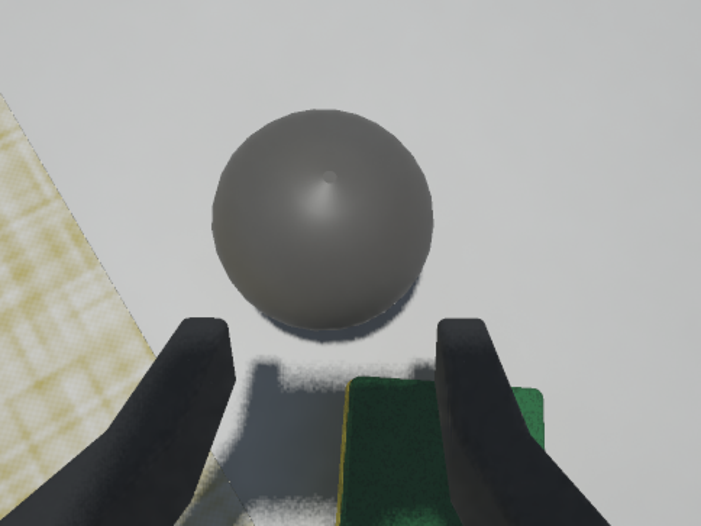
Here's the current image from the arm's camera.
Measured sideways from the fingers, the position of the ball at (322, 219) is 0.5 cm to the left.
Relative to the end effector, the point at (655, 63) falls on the right.
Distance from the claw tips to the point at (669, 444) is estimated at 15.0 cm.
